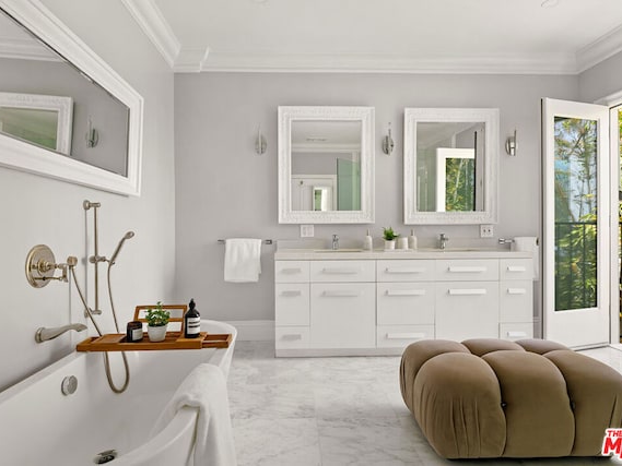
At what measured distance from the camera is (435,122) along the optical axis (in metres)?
3.96

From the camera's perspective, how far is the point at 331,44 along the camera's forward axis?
145 inches

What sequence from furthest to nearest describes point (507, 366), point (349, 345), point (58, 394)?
point (349, 345), point (507, 366), point (58, 394)

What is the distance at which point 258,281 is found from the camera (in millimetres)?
3929

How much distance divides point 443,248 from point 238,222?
183 cm

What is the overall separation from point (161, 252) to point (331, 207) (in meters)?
1.50

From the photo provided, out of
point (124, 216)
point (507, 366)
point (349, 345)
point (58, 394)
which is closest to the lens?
point (58, 394)

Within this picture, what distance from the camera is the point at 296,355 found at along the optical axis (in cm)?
348

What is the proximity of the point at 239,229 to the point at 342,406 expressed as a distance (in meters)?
1.93

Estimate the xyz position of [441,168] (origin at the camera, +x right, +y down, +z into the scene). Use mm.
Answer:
(1170, -581, 3956)

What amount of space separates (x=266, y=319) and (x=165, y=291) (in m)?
0.92

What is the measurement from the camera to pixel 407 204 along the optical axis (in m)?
3.94

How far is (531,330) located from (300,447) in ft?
7.83

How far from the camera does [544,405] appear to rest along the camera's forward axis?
5.97 feet

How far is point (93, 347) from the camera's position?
1856 millimetres

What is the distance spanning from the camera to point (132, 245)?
114 inches

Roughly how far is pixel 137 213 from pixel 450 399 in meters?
2.25

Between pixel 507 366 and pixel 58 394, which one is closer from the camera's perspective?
pixel 58 394

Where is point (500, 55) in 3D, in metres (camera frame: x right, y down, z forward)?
(1.68, -1.59, 3.92)

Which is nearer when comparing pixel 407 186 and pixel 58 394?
pixel 58 394

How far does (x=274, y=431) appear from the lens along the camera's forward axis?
2201 millimetres

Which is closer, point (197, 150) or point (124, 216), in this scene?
point (124, 216)

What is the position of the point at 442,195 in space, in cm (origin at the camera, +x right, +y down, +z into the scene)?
(118, -33, 396)
